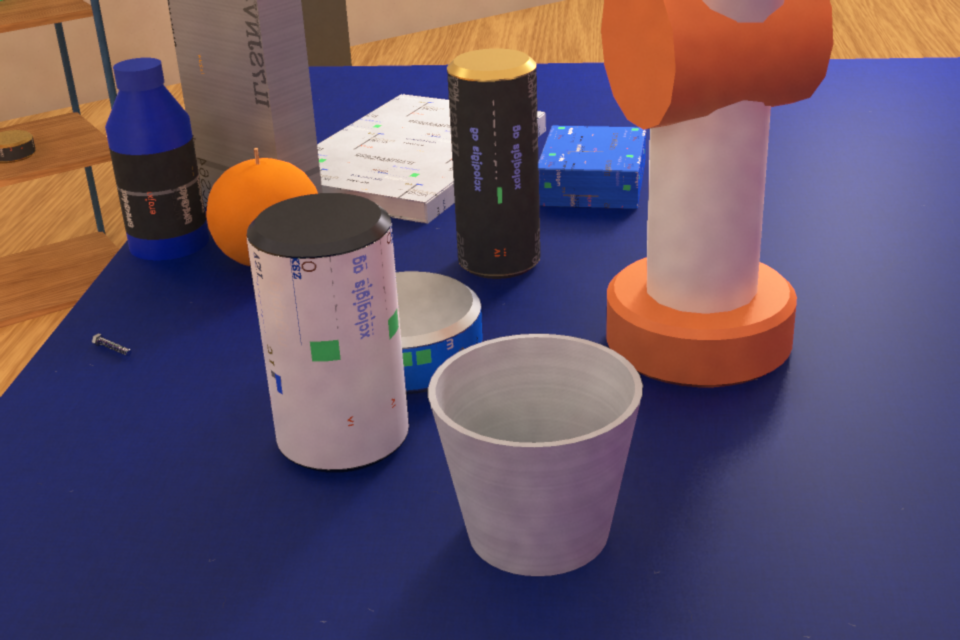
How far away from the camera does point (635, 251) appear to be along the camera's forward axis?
796 millimetres

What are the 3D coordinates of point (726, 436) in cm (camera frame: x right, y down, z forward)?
(12.2, 5.8, 60.7)

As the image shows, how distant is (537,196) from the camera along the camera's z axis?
758 mm

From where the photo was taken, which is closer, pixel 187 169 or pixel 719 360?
pixel 719 360

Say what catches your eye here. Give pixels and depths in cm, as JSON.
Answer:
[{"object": "bottle", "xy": [155, 165], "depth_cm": 78.4}, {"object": "bolt", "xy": [109, 344], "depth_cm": 70.8}]

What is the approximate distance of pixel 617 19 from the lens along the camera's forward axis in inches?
23.86

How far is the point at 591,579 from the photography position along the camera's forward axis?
518 mm

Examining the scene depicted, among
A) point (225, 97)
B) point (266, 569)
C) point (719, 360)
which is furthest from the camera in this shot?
point (225, 97)

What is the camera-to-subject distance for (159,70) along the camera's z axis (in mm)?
777

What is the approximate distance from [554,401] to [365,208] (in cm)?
12.5

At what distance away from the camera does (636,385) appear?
1.673ft

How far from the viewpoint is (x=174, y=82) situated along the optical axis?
348.3 centimetres

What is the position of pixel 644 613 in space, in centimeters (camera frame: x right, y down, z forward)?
(6.7, 11.9, 49.9)

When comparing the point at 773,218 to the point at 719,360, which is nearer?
the point at 719,360

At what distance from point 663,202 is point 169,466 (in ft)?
0.924

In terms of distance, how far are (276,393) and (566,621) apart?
0.180 metres

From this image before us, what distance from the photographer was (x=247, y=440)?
622 millimetres

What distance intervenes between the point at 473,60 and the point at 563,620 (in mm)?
359
